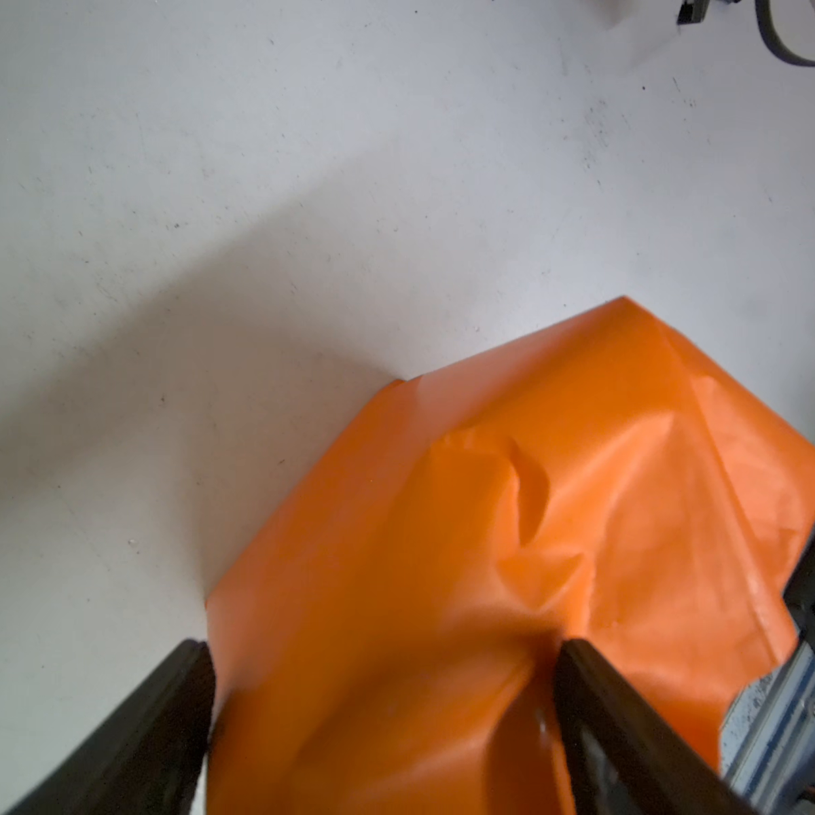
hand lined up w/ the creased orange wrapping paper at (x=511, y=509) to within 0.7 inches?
Nope.
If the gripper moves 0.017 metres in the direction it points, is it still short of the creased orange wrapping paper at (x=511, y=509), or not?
Nope.
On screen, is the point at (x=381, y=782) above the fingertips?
Nope.
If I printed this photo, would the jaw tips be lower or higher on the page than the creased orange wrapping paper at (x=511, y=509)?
Lower.
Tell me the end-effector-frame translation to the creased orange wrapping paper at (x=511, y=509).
Right: 0.9 inches; up: 1.3 inches; forward: 0.3 inches.
